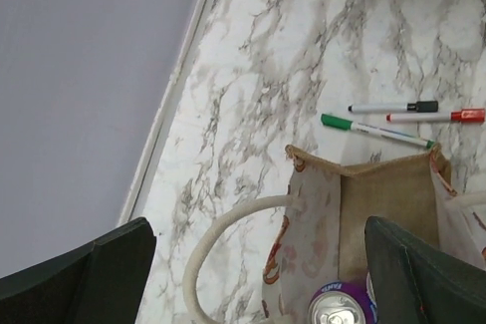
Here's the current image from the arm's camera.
fingertip-to-canvas bag near [330, 199] lateral offset (centimetres) = 6.9 right
distance from fingertips to the purple beverage can near [344, 317] (centimetres) = 23.5
fingertip-to-green-tipped marker near [328, 120] distance (centimetres) = 36.4
the canvas bag near [330, 199] forward offset from the fingertips along the gripper's axis (centimetres) = 18.6
